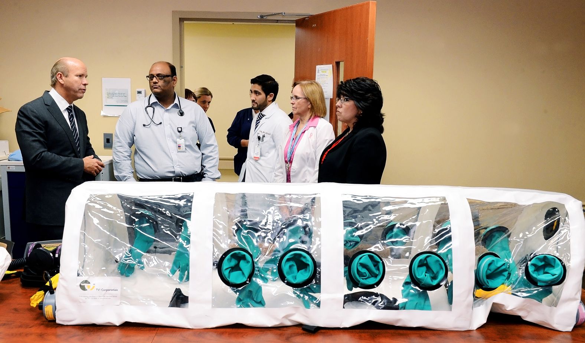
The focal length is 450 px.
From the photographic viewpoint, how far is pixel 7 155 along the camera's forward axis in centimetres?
379

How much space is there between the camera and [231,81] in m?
6.23

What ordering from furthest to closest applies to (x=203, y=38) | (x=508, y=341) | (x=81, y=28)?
1. (x=203, y=38)
2. (x=81, y=28)
3. (x=508, y=341)

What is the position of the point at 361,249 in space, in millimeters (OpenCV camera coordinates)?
(215, 243, 1422)

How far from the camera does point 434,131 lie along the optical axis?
4207 millimetres

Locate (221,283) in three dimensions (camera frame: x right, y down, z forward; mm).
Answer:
(-214, 339, 1378)

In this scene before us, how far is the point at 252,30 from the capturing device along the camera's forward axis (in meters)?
6.18

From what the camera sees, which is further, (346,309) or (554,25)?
(554,25)

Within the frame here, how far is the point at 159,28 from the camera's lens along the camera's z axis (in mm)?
4004

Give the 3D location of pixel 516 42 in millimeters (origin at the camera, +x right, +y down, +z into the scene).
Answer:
(2028, -1173, 4125)

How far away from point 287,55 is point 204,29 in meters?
1.19

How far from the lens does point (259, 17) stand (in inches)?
158

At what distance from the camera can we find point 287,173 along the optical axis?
283 centimetres

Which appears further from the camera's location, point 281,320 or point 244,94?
point 244,94

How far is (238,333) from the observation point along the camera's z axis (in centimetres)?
133

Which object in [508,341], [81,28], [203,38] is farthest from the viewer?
[203,38]

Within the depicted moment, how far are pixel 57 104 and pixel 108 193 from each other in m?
1.22

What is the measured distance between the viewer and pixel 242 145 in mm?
3891

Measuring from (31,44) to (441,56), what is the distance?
142 inches

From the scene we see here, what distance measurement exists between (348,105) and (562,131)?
3.08 m

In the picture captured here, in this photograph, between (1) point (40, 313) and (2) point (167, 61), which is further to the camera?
(2) point (167, 61)

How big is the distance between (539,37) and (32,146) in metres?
4.14

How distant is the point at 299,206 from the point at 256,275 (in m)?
0.25
